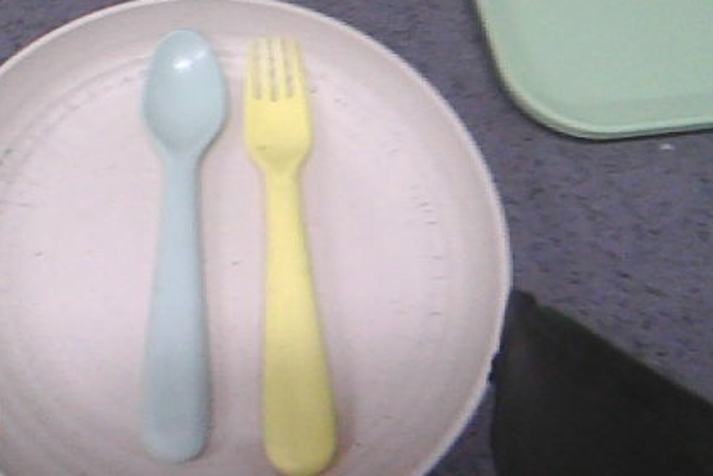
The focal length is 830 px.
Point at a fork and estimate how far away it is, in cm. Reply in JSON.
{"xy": [297, 387], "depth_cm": 26.8}
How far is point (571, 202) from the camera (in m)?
0.31
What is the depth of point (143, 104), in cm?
32.1
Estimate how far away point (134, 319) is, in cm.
29.2
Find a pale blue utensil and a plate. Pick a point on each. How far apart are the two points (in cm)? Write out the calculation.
Pale blue utensil: at (188, 88), depth ~ 32.0 cm
Plate: at (33, 209), depth ~ 30.9 cm
Gap in the image plane ~ 7.3 cm
Depth gap = 32.0 - 30.9 = 1.1 cm
Total distance = sqrt(gap in the image plane**2 + depth gap**2) = sqrt(7.3**2 + 1.1**2) = 7.4 cm
